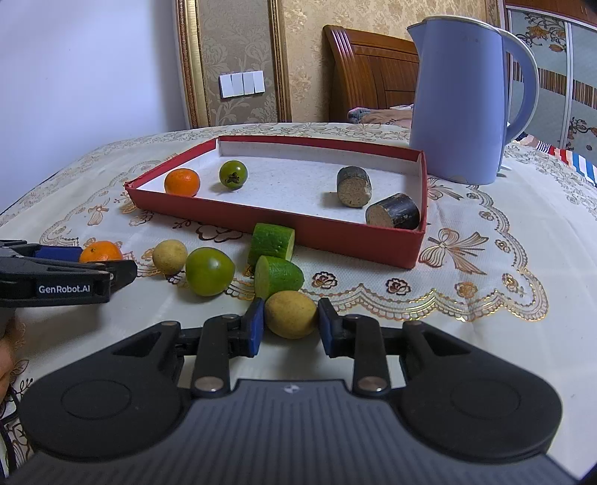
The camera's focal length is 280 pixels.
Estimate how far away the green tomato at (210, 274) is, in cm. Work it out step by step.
True span ≈ 3.3 cm
Opposite edges: (210, 247), (210, 296)
Apparent span = 296 - 247 = 49 px
Distance from the camera = focal length * true span / apparent span = 280 * 3.3 / 49 = 18.9 cm
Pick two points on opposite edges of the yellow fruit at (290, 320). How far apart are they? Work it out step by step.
True span ≈ 2.5 cm
Opposite edges: (290, 290), (290, 338)
Apparent span = 338 - 290 = 48 px
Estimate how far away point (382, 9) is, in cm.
106.5
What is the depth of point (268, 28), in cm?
85.7
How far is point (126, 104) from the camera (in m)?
0.813
